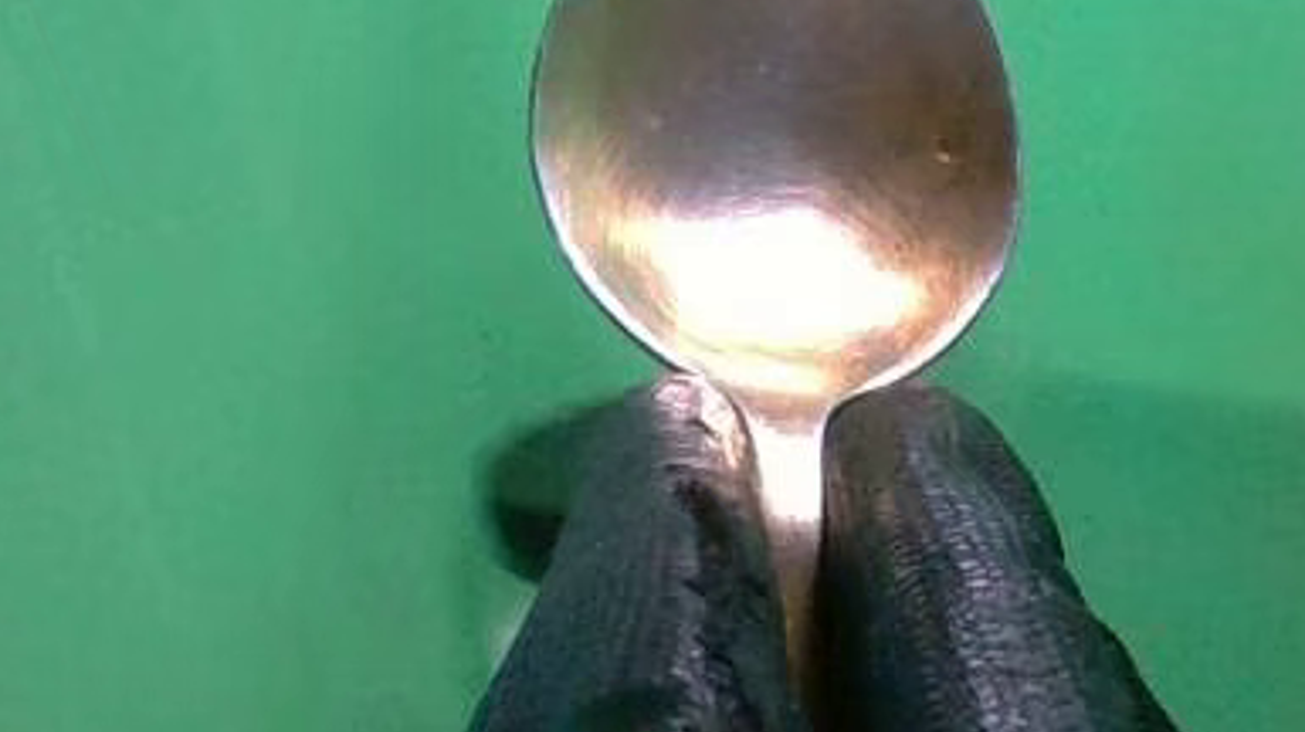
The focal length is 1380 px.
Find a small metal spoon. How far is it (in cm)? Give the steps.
Position in the image: (771, 99)
Edges: (629, 326), (1010, 119)
Apparent size = sqrt((1010 - 629)^2 + (326 - 119)^2) = 434 px
True size ≈ 3.7 cm
Depth = focal length * true size / apparent size = 1380 * 3.7 / 434 = 11.8 cm
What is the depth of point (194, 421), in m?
0.390
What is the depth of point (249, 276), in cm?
39.3
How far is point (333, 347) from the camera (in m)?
0.404
